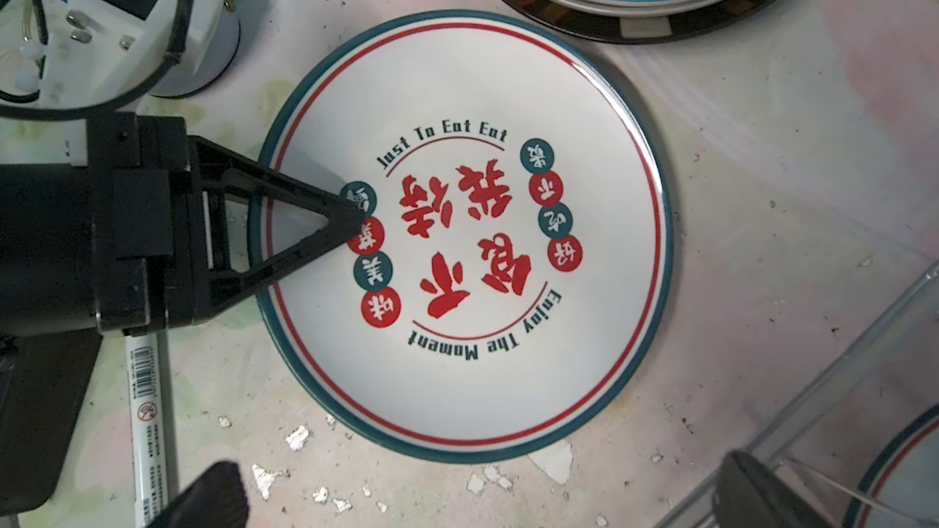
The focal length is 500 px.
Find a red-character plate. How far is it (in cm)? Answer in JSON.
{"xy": [463, 331], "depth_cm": 24.9}
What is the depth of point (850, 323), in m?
0.24
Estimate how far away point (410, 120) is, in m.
0.28
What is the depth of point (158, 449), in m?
0.25
